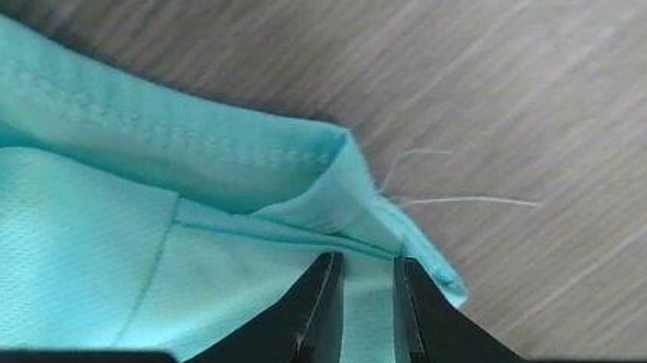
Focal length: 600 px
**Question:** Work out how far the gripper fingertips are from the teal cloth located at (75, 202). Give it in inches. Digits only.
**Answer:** 2.8

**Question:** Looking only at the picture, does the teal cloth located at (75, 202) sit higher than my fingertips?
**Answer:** yes

